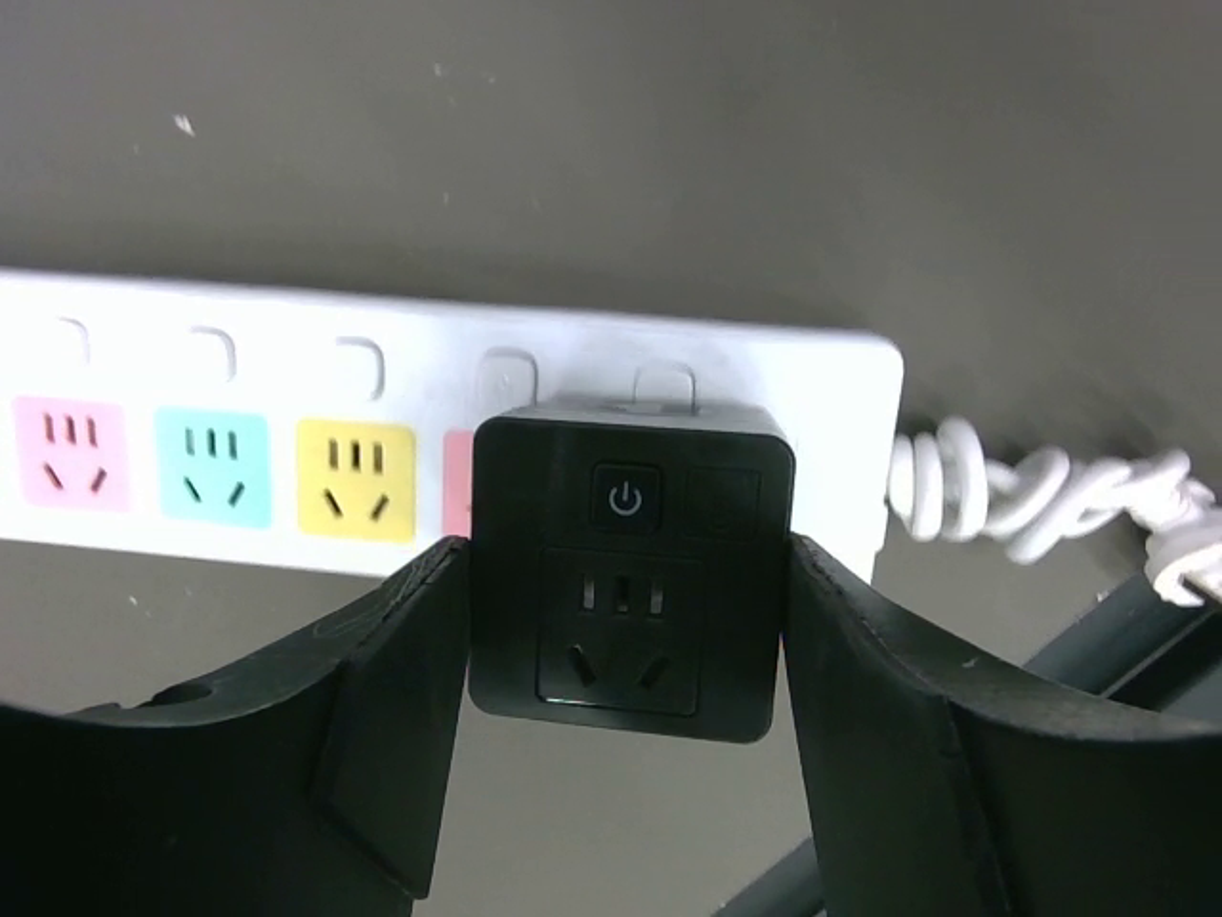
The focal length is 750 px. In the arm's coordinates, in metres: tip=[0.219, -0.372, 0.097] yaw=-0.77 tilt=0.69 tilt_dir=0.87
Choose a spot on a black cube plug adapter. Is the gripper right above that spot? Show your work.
Black cube plug adapter: at (631, 524)
Spot straight below the gripper: (625, 555)
Offset right in the picture ≈ 0.002 m
Offset up in the picture ≈ 0.011 m
Picture right, in the arm's axes = (cos(yaw), sin(yaw)) = (cos(-0.77), sin(-0.77)) = (0.718, -0.696)
Picture up, in the arm's axes = (-sin(yaw), cos(yaw)) = (0.696, 0.718)
Move = offset right × picture right + offset up × picture up = 0.002 × (0.718, -0.696) + 0.011 × (0.696, 0.718) = (0.009, 0.007) m
Goal = tip + move = (0.219, -0.372) + (0.009, 0.007) = (0.228, -0.365) m
Distance to move = √(0.009² + 0.007²) = 0.011 m
Lined up (within 0.02 m)? 0.011 < 0.02, so yes
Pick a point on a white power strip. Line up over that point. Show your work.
White power strip: at (281, 428)
Spot straight below the gripper: (625, 555)
Offset right in the picture ≈ -0.097 m
Offset up in the picture ≈ 0.018 m
Picture right, in the arm's axes = (cos(yaw), sin(yaw)) = (cos(-0.77), sin(-0.77)) = (0.718, -0.696)
Picture up, in the arm's axes = (-sin(yaw), cos(yaw)) = (0.696, 0.718)
Move = offset right × picture right + offset up × picture up = -0.097 × (0.718, -0.696) + 0.018 × (0.696, 0.718) = (-0.057, 0.080) m
Goal = tip + move = (0.219, -0.372) + (-0.057, 0.080) = (0.162, -0.292) m
Distance to move = √((-0.057)² + 0.080²) = 0.098 m
Already lined up (within 0.02 m)? 0.098 ≥ 0.02, so no
